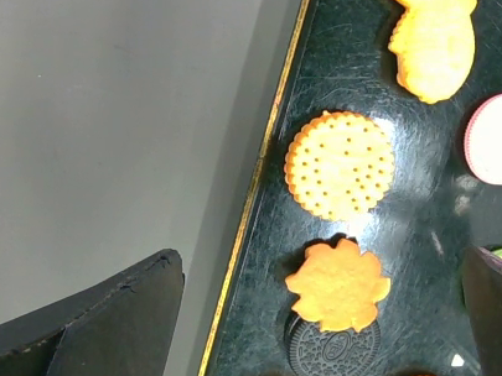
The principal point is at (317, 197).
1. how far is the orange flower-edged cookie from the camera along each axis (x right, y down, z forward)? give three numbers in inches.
[0.4, 1.5, 8.5]
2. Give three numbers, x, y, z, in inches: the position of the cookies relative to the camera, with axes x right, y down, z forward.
[0.4, -0.6, 8.3]
